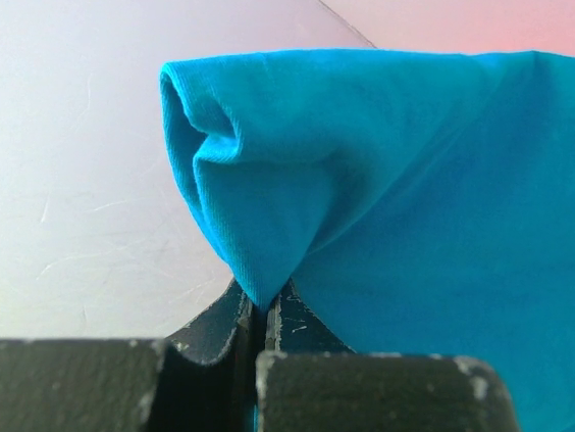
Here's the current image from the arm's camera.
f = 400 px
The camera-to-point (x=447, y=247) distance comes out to one hundred seventy-six millimetres.
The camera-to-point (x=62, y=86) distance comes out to three hundred forty-nine millimetres.
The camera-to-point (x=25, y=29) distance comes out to three hundred twenty-eight millimetres.
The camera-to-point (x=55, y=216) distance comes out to three hundred seventy-three millimetres.
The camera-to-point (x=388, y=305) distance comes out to one hundred sixty-eight millimetres.
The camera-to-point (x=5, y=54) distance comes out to three hundred twenty-six millimetres.
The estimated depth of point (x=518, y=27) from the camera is three hundred millimetres.
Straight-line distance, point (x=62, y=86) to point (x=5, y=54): forty-five millimetres.
